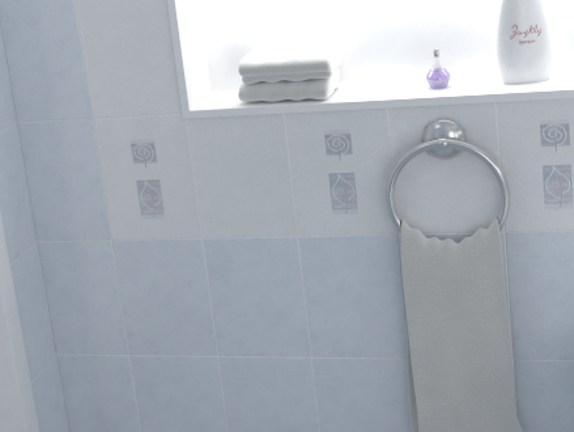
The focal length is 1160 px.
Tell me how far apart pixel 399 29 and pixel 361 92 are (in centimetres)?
19

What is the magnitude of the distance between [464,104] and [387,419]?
86 centimetres

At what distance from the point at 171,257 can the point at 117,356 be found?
0.35m

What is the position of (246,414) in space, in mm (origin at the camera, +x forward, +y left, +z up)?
(3145, 110, -528)

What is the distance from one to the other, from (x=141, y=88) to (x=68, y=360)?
2.70ft

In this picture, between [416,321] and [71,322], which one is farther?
[71,322]

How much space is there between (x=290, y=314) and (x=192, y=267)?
0.28 m

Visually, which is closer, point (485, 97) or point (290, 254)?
point (485, 97)

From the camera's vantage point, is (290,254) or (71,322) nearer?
(290,254)

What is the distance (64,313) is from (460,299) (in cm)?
108

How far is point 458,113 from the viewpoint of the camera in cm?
275

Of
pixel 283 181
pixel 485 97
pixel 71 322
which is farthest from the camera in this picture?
pixel 71 322

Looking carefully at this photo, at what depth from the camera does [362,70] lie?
295 centimetres

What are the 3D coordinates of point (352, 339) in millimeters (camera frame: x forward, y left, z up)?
(3002, -165, -313)

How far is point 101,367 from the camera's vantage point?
10.5 feet

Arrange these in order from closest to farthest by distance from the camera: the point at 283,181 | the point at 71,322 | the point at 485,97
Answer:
the point at 485,97 < the point at 283,181 < the point at 71,322

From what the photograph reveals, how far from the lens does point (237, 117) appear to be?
2.87 m

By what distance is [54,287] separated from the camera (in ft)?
10.3

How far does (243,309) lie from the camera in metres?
3.04

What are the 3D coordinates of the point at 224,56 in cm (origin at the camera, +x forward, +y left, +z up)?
(302, 16, 42)

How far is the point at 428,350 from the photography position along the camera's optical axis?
2880 mm

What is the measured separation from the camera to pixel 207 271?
3.03 m

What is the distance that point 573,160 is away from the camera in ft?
8.94
